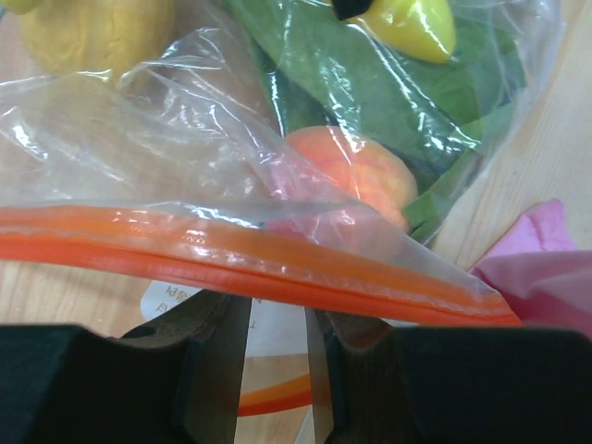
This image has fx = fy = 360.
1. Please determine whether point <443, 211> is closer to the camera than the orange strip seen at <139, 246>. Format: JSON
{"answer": false}
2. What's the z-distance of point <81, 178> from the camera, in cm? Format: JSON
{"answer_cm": 17.6}
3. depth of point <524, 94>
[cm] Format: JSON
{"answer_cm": 24.9}
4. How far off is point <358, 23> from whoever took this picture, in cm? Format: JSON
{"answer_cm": 13.7}
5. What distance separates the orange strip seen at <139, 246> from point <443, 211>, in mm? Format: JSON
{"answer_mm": 141}
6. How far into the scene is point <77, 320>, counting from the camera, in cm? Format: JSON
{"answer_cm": 17.9}
